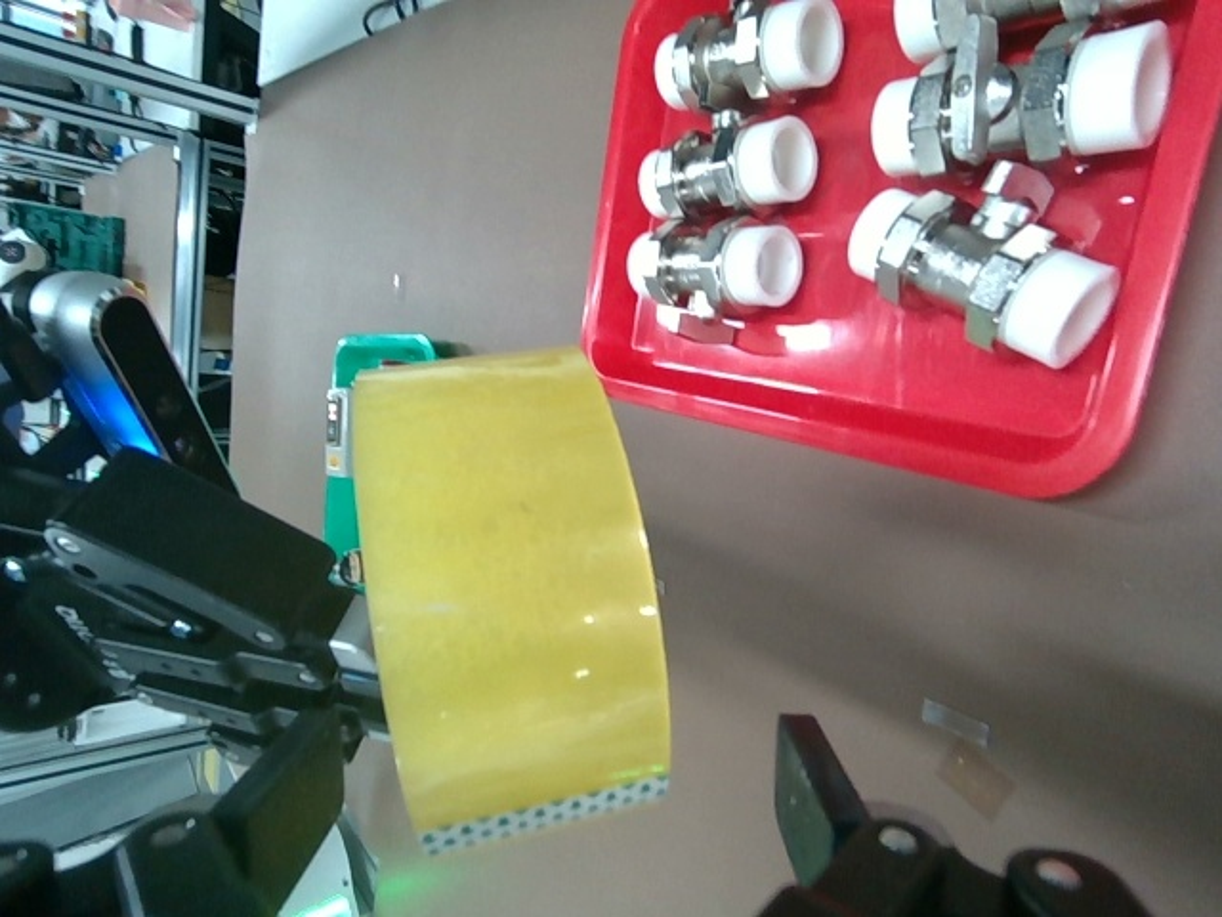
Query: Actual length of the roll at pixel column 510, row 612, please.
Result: I make the roll at pixel column 510, row 612 about 123 mm.
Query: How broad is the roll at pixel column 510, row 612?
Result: 65 mm
